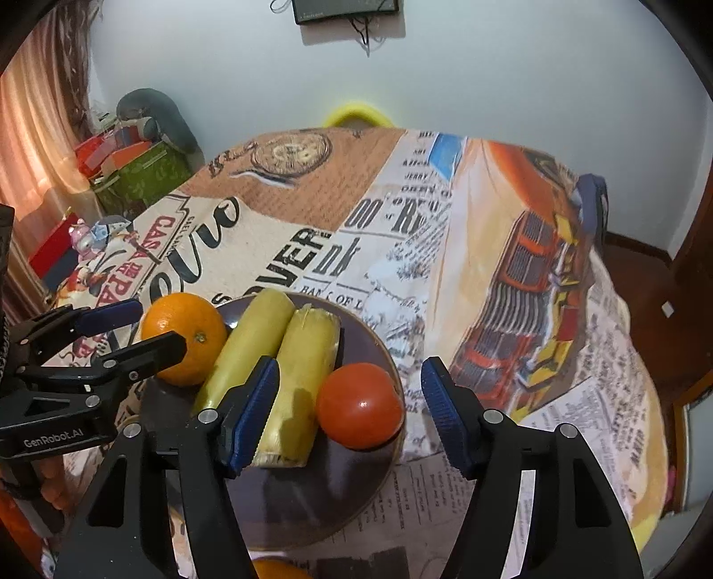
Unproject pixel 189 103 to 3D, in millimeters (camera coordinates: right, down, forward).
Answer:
(-819, -990, 986)

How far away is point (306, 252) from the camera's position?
0.920 ft

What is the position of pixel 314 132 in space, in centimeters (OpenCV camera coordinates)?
(-6.2, -29.6, 43.9)

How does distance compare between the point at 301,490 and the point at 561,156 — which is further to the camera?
the point at 561,156

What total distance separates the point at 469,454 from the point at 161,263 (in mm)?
331

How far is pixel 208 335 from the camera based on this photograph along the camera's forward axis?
0.547ft

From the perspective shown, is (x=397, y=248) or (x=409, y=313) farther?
(x=397, y=248)

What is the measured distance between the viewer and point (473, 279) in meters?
0.219

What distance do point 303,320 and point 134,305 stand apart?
0.129 m

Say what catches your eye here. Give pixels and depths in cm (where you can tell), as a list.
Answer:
- dark round plate (294, 503): 12.7 cm
- orange (189, 335)
- red tomato (359, 405): 12.8 cm

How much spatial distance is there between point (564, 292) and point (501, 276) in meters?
0.075

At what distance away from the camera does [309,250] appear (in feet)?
0.928

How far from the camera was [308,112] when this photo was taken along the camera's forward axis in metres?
1.006

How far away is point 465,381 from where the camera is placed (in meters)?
0.170

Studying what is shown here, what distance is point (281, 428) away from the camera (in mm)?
135

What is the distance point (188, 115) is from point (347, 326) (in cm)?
153.7

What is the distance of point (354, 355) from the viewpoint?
7.29 inches

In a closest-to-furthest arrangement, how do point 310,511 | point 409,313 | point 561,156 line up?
point 310,511 → point 409,313 → point 561,156
